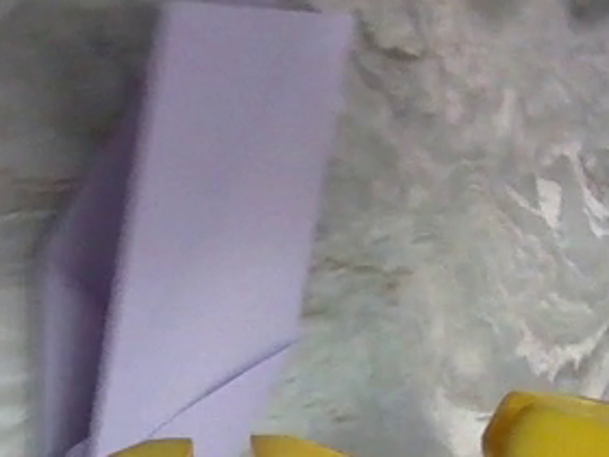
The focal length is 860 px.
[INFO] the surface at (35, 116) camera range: 7.0in
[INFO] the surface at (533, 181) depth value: 15.5in
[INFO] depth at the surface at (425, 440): 13.8in
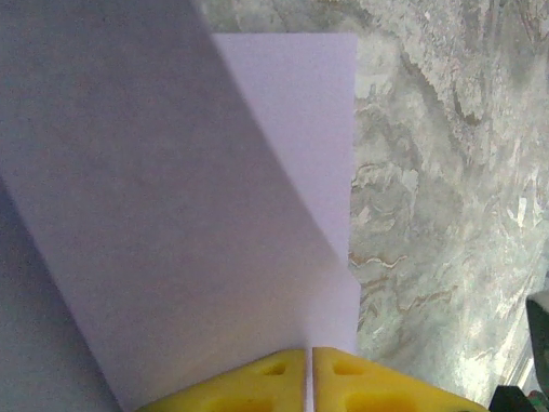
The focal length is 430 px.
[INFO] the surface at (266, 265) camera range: 3.3in
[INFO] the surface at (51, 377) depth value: 2.2in
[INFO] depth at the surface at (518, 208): 10.5in
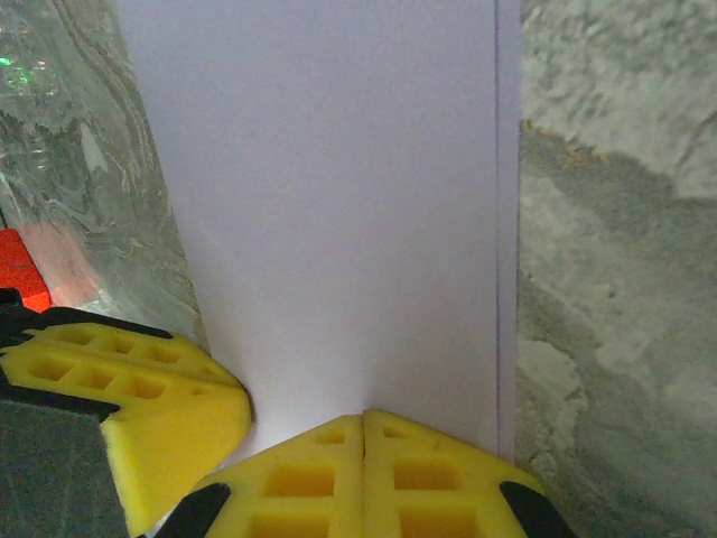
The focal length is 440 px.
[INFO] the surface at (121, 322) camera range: 5.7in
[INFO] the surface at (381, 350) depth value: 3.3in
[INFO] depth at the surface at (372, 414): 3.5in
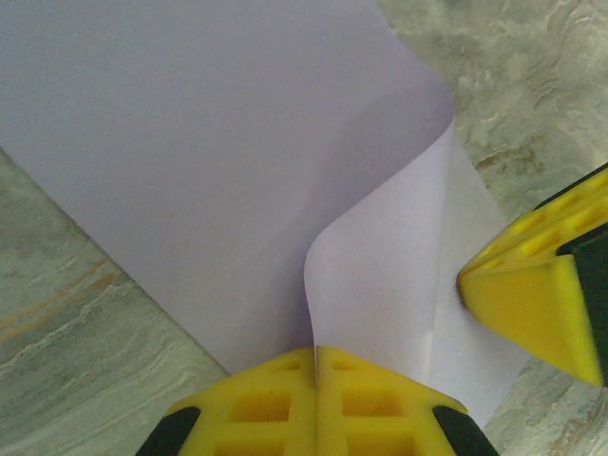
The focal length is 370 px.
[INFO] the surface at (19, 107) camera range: 3.0in
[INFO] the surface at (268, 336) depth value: 3.8in
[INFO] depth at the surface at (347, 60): 4.1in
